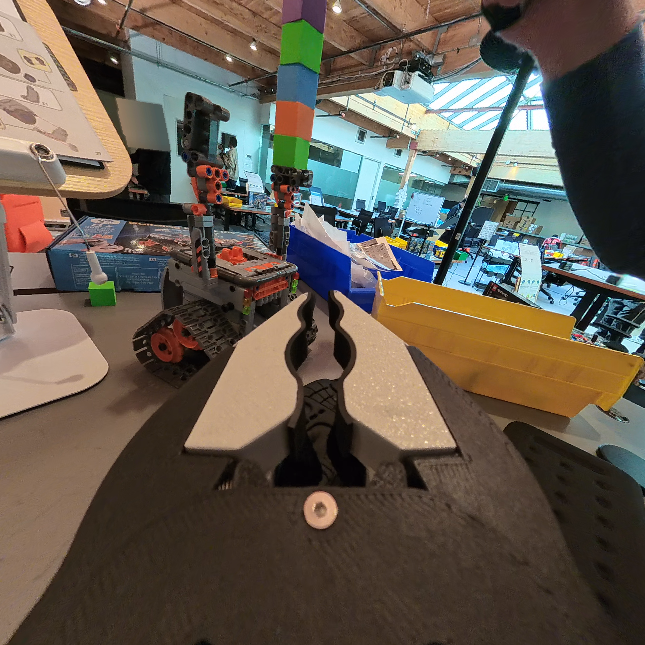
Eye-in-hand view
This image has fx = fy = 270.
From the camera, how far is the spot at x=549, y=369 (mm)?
Roughly 305 millimeters from the viewpoint.

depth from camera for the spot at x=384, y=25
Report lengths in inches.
Approximately 149.8 inches.

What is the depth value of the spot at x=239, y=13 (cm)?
Somewhere near 404.5 centimeters.

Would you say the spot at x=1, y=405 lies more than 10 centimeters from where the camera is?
Yep

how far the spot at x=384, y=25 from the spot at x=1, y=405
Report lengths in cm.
Roughly 567.4 centimeters in a straight line.

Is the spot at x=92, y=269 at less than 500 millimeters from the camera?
Yep

